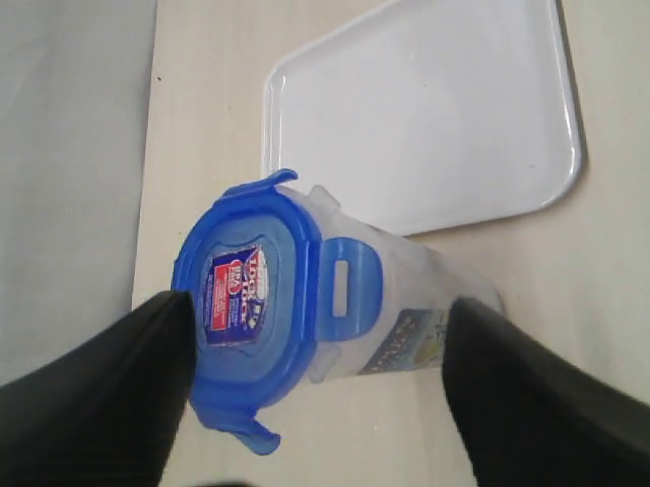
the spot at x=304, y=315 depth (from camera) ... 0.16 meters
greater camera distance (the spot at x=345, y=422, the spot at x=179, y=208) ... the spot at x=179, y=208
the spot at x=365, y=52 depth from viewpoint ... 0.41 meters
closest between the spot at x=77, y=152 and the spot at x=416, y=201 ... the spot at x=416, y=201
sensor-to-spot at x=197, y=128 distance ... 0.57 meters
